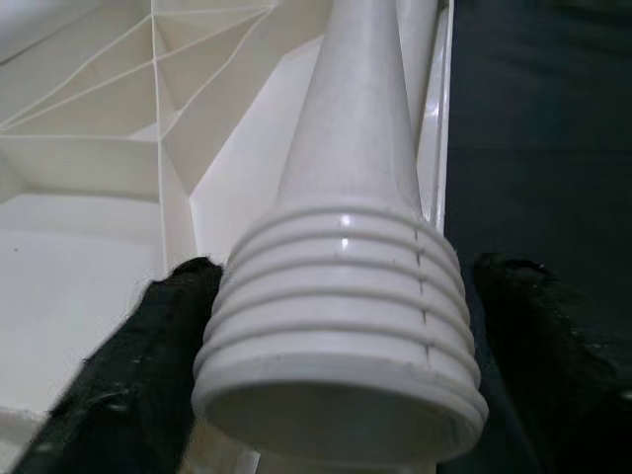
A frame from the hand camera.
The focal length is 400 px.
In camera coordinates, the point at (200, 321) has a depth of 3 inches.
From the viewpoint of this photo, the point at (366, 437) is 3 inches away.
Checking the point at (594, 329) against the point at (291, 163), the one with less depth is the point at (594, 329).
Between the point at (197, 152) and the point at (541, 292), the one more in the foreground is the point at (541, 292).
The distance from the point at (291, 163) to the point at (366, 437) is 2 inches.
